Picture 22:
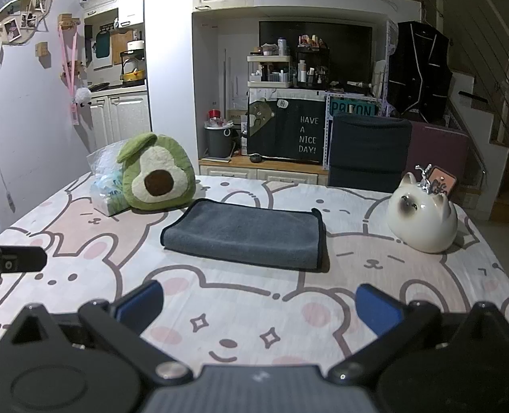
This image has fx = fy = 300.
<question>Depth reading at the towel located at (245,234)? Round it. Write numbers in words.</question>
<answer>fifty-seven centimetres</answer>
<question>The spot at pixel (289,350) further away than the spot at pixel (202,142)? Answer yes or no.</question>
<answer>no</answer>
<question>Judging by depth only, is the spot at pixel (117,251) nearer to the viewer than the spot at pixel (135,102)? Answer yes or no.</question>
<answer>yes</answer>
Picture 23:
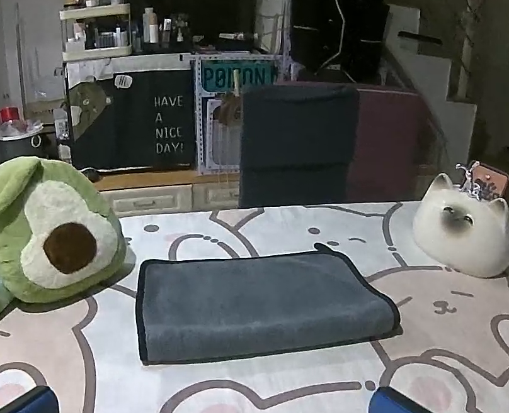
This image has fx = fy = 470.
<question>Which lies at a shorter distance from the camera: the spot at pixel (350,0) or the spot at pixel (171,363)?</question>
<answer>the spot at pixel (171,363)</answer>
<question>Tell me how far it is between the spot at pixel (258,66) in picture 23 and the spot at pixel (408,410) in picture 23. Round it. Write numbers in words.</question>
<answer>two hundred nineteen centimetres</answer>
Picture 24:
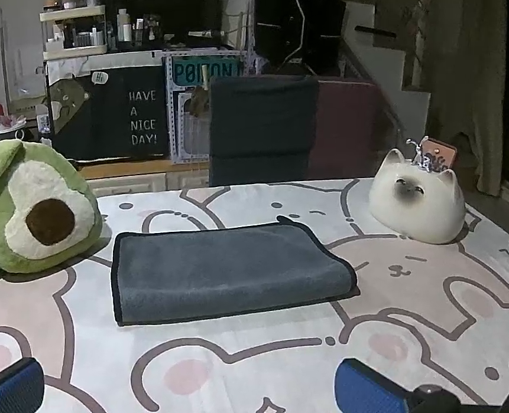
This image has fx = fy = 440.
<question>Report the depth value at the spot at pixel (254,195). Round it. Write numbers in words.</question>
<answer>eighty centimetres</answer>
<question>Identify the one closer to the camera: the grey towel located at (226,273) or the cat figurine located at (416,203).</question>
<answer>the grey towel</answer>
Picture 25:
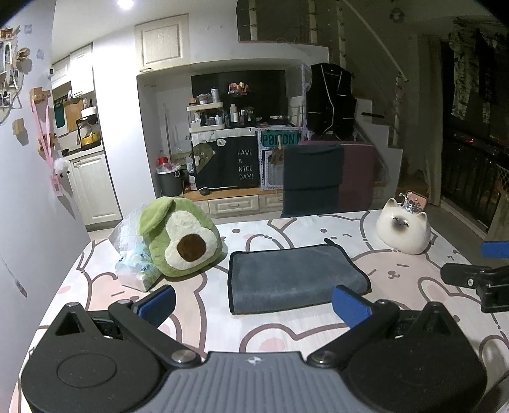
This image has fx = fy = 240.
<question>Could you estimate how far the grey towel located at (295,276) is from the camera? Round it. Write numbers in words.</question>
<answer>fifty-one centimetres</answer>
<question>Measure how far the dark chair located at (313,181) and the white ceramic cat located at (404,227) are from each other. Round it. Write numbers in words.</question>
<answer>eighty-four centimetres</answer>
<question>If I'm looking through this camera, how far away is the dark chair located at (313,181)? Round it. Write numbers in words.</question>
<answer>one hundred thirty-four centimetres</answer>
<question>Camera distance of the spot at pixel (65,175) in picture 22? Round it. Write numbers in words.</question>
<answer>one hundred fifteen centimetres</answer>
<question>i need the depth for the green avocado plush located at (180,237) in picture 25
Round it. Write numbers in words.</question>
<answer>fifty-one centimetres</answer>
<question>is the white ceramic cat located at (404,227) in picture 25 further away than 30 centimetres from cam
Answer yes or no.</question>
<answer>yes</answer>
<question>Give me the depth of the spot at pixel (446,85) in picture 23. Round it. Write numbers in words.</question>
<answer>two hundred thirty-eight centimetres</answer>
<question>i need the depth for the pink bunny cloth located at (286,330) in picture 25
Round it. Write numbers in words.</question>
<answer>forty-one centimetres</answer>
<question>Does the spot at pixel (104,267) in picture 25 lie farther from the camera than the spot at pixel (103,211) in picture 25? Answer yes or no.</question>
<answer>no</answer>
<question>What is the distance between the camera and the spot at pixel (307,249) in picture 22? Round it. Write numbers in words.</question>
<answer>forty-nine centimetres</answer>
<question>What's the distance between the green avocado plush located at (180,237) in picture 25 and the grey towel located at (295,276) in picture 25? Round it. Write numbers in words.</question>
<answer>twenty-seven centimetres</answer>
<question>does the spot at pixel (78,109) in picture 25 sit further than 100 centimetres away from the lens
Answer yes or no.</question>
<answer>yes</answer>
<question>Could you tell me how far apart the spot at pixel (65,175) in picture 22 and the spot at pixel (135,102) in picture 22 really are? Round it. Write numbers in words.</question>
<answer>one hundred forty-five centimetres</answer>
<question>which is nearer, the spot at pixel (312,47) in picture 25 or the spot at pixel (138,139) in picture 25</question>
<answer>the spot at pixel (312,47) in picture 25</answer>
